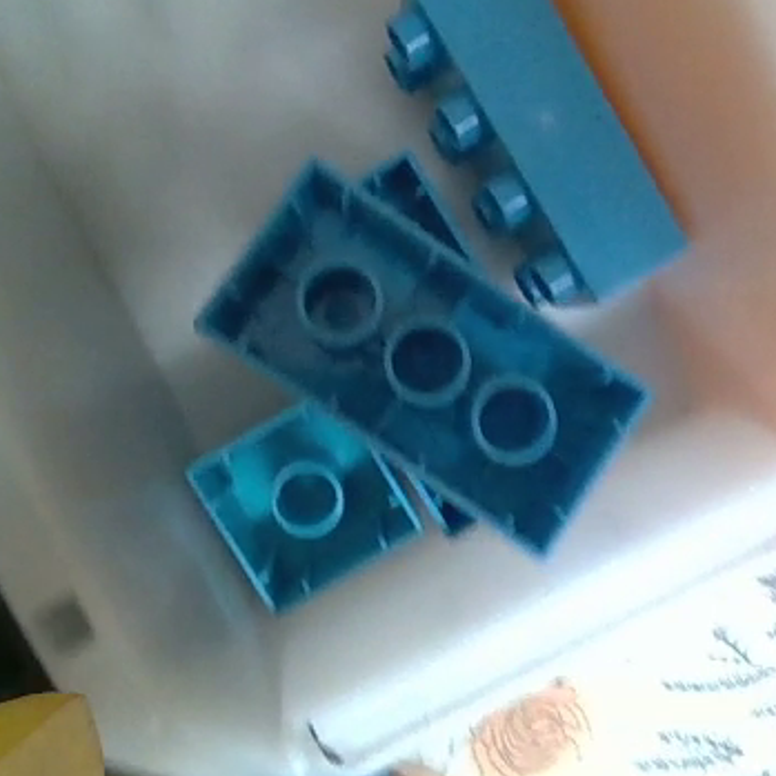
Someone faces the lens and wants the light-blue lego at 303,499. Starting from the blue lego at 476,32, which way should they reach, their right or left?
(A) left (B) right
(B)
If you reflected this image in a mirror held along its bottom edge, would the reflection show the blue lego at 476,32 to the left or right of the light-blue lego at 303,499?
(A) right (B) left
(A)
